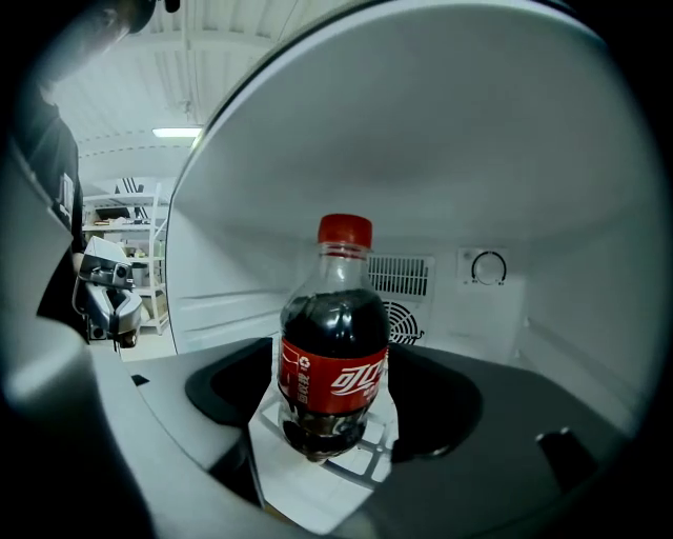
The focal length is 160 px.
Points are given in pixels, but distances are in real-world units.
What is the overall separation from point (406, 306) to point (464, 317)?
0.275ft

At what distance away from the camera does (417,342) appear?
207 millimetres

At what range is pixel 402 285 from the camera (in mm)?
227

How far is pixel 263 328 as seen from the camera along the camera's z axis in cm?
27.3

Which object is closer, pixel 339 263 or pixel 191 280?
pixel 339 263

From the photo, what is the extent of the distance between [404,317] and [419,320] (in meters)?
0.02

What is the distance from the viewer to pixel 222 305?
0.21 meters

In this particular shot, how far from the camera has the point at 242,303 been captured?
0.789ft

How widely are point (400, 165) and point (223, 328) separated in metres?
0.30

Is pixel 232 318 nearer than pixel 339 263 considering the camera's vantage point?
No

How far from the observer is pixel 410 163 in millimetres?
81

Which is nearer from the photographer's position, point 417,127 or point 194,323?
point 417,127

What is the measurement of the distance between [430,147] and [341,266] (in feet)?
0.27

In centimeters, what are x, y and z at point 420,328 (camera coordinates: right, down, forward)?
(12.4, 9.1, 20.8)

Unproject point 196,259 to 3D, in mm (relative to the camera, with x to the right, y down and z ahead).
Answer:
(-190, -10, 175)

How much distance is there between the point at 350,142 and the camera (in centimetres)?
7.3

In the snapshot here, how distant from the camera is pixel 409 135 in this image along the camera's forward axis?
0.199 feet
